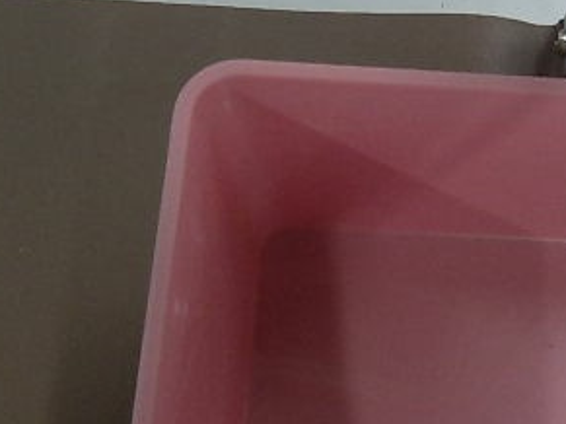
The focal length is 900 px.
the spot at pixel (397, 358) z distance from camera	11.5 inches.
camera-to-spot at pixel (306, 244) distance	12.0 inches.
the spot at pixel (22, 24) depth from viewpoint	13.5 inches.
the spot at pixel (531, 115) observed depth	8.8 inches.
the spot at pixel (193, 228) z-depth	8.7 inches.
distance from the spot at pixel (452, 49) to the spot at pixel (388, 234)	2.9 inches.
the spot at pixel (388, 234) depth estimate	12.0 inches.
